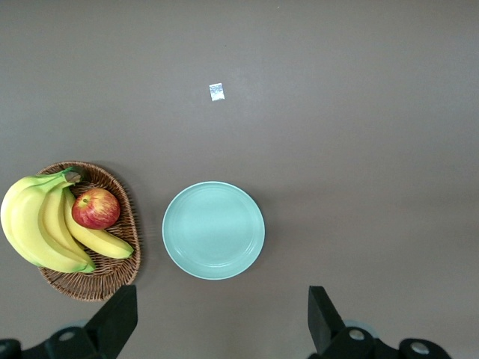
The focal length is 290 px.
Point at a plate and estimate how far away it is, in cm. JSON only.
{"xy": [213, 224], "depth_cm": 58.0}
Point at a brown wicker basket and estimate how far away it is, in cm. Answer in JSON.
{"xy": [97, 286], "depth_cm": 58.6}
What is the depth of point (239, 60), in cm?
53.1
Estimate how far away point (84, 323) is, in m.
0.619
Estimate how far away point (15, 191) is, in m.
0.466
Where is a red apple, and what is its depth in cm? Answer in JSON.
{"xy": [95, 211], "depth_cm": 49.9}
